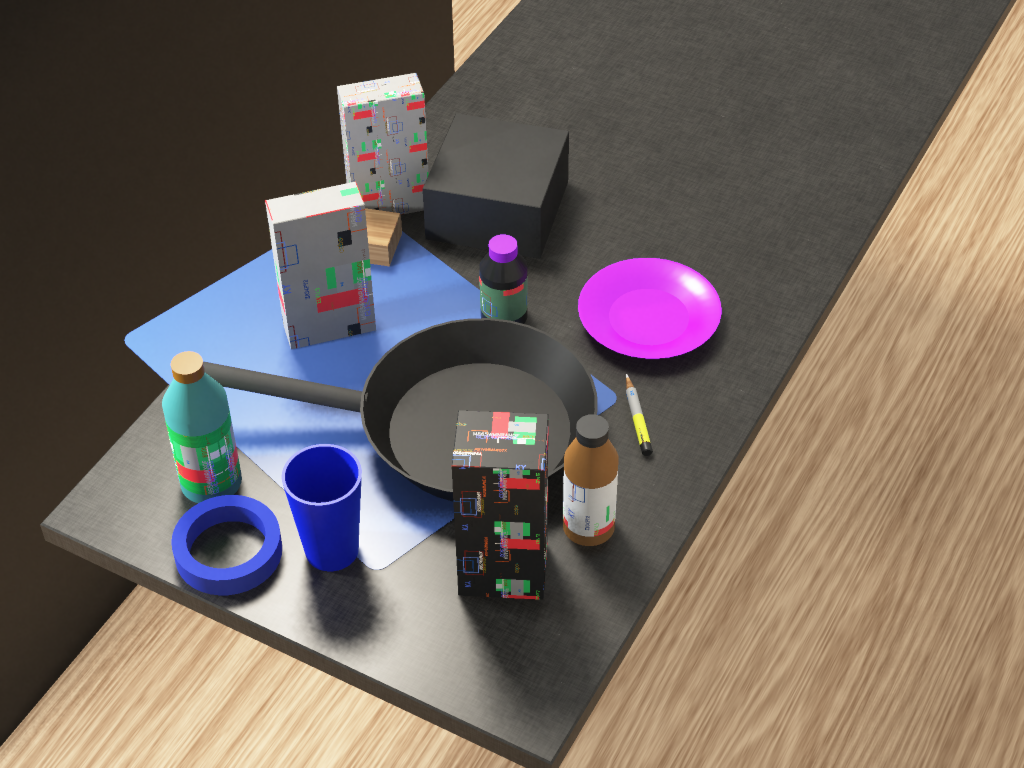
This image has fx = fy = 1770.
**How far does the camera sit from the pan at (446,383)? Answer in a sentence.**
The z-distance from the camera to the pan at (446,383) is 6.1 feet.

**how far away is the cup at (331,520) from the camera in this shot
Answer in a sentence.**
The camera is separated from the cup at (331,520) by 5.4 feet.

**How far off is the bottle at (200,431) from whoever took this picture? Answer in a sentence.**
The photo places the bottle at (200,431) at a depth of 5.5 feet.

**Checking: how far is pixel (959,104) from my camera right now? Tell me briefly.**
Judging by eye, pixel (959,104) is 11.3 feet from the camera.

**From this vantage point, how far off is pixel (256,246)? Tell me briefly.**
Pixel (256,246) is at a depth of 8.7 feet.

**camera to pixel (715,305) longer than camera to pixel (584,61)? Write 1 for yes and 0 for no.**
0

